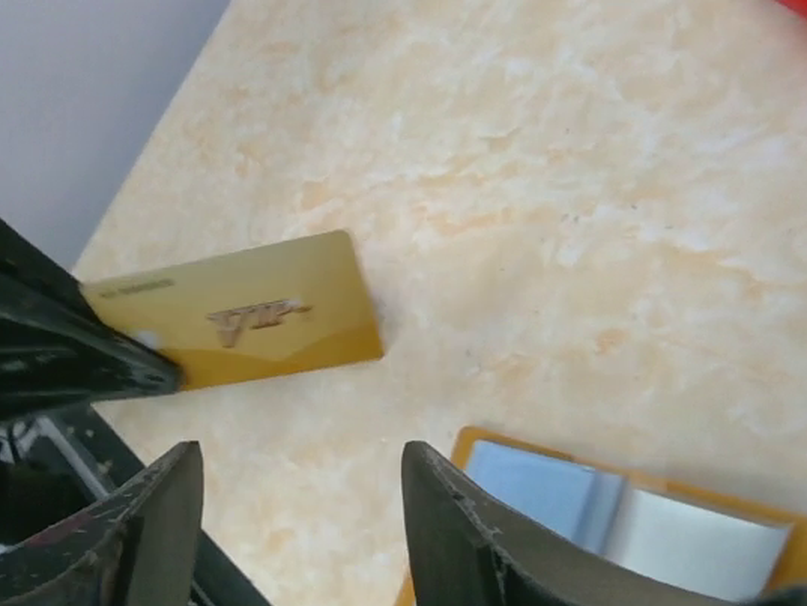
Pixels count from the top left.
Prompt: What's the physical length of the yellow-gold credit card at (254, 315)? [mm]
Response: That's around 76 mm.

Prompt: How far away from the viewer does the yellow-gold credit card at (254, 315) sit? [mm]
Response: I'd estimate 201 mm.

